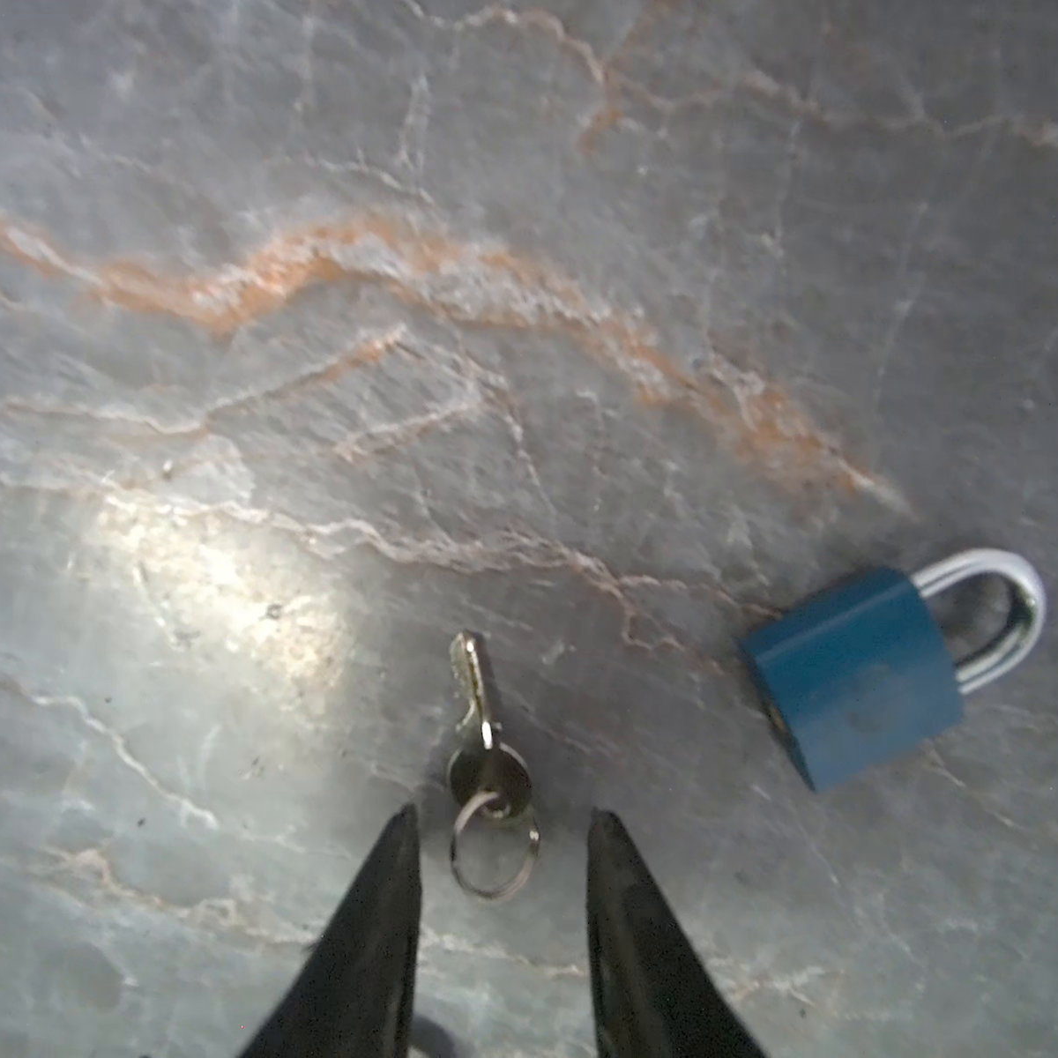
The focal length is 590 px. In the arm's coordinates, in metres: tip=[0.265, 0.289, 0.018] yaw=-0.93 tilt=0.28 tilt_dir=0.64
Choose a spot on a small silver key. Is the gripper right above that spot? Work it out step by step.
Small silver key: at (484, 724)
Going straight down, the gripper lands at: (494, 825)
Gap right in the image ≈ -0.002 m
Gap up in the image ≈ 0.018 m
Image right, in the arm's axes = (cos(yaw), sin(yaw)) = (cos(-0.93), sin(-0.93)) = (0.598, -0.802)
Image up, in the arm's axes = (-sin(yaw), cos(yaw)) = (0.802, 0.598)
Move = gap right · image right + gap up · image up = -0.002 · (0.598, -0.802) + 0.018 · (0.802, 0.598) = (0.013, 0.012) m
Goal = tip + move = (0.265, 0.289) + (0.013, 0.012) = (0.278, 0.301) m
Length of the move = √(0.013² + 0.012²) = 0.018 m
Lined up (within 0.02 m)? 0.018 < 0.02, so yes
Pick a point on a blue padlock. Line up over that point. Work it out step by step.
Blue padlock: at (854, 673)
Going straight down, the gripper lands at: (494, 825)
Gap right in the image ≈ 0.051 m
Gap up in the image ≈ 0.030 m
Image right, in the arm's axes = (cos(yaw), sin(yaw)) = (cos(-0.93), sin(-0.93)) = (0.598, -0.802)
Image up, in the arm's axes = (-sin(yaw), cos(yaw)) = (0.802, 0.598)
Move = gap right · image right + gap up · image up = 0.051 · (0.598, -0.802) + 0.030 · (0.802, 0.598) = (0.055, -0.023) m
Goal = tip + move = (0.265, 0.289) + (0.055, -0.023) = (0.320, 0.266) m
Length of the move = √(0.055² + (-0.023)²) = 0.060 m
Lined up before the move (within 0.02 m)? 0.060 ≥ 0.02, so no
